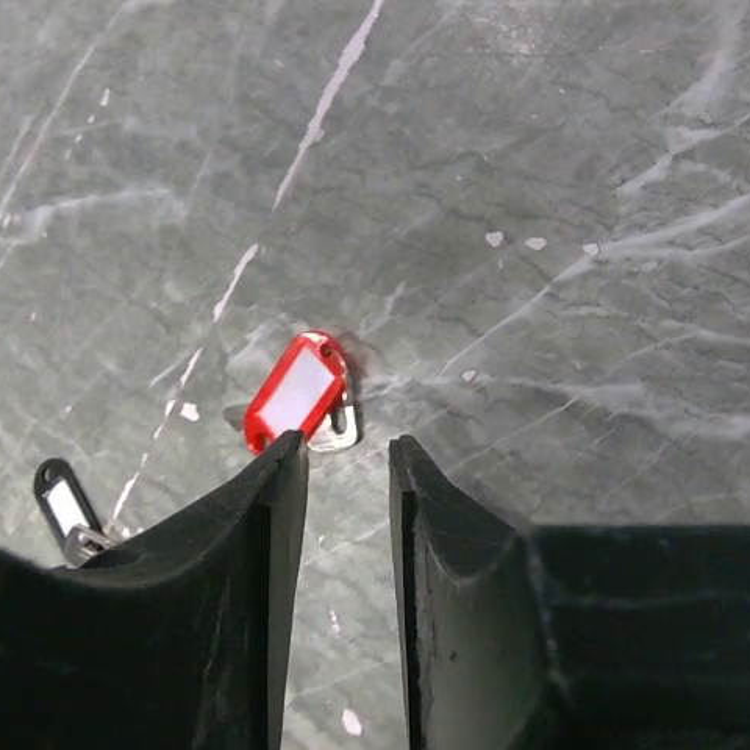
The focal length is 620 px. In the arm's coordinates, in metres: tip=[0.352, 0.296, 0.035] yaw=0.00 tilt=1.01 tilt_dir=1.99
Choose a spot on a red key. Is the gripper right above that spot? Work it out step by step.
Red key: pixel (302, 389)
Going straight down, the gripper lands at: (407, 432)
Error right in the picture: about -0.032 m
Error up in the picture: about 0.011 m
Picture right, in the arm's axes = (cos(yaw), sin(yaw)) = (cos(0.00), sin(0.00)) = (1.000, 0.000)
Picture up, in the arm's axes = (-sin(yaw), cos(yaw)) = (0.000, 1.000)
Move = error right * picture right + error up * picture up = -0.032 * (1.000, 0.000) + 0.011 * (0.000, 1.000) = (-0.032, 0.011) m
Goal = tip + move = (0.352, 0.296) + (-0.032, 0.011) = (0.320, 0.307) m
Length of the move = sqrt((-0.032)^2 + 0.011^2) = 0.034 m
Lined up (within 0.02 m)? 0.034 >= 0.02, so no
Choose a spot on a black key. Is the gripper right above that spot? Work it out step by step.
Black key: pixel (63, 503)
Going straight down, the gripper lands at: (407, 432)
Error right in the picture: about -0.158 m
Error up in the picture: about -0.039 m
Picture right, in the arm's axes = (cos(yaw), sin(yaw)) = (cos(0.00), sin(0.00)) = (1.000, 0.000)
Picture up, in the arm's axes = (-sin(yaw), cos(yaw)) = (0.000, 1.000)
Move = error right * picture right + error up * picture up = -0.158 * (1.000, 0.000) + (-0.039) * (0.000, 1.000) = (-0.158, -0.039) m
Goal = tip + move = (0.352, 0.296) + (-0.158, -0.039) = (0.194, 0.257) m
Length of the move = sqrt((-0.158)^2 + (-0.039)^2) = 0.163 m
Lined up (within 0.02 m)? 0.163 >= 0.02, so no
